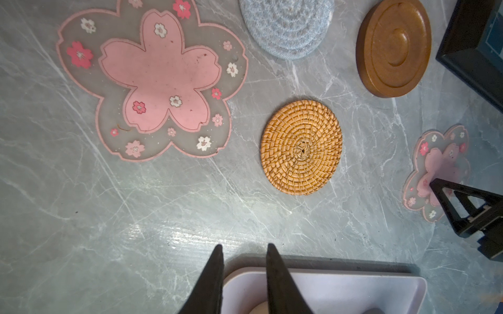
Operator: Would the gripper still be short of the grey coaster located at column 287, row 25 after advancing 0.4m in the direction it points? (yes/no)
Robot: no
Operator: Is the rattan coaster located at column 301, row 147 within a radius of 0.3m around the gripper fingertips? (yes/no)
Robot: yes
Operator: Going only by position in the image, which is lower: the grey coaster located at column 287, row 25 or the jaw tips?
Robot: the jaw tips
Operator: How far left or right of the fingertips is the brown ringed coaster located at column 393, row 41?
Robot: right by 0.182m
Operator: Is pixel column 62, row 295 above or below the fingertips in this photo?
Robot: below
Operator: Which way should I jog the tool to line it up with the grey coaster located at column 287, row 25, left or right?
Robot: right
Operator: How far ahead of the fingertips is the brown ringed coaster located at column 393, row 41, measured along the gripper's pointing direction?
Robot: 0.189m
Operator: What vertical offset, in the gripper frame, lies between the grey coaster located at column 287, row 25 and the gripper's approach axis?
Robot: up by 0.117m
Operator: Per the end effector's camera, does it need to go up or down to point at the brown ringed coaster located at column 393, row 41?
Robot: up
